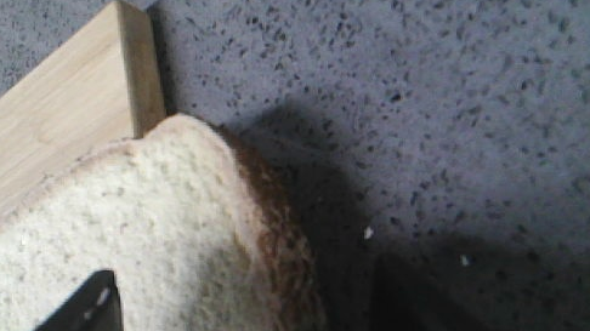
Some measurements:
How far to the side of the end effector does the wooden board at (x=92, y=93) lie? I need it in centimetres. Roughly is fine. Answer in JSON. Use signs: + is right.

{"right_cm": -6}

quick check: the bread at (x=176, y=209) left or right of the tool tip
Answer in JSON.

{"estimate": "left"}

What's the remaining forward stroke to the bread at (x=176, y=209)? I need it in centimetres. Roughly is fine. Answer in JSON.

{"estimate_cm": 3}

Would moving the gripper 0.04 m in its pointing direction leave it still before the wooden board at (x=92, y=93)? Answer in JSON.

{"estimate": true}

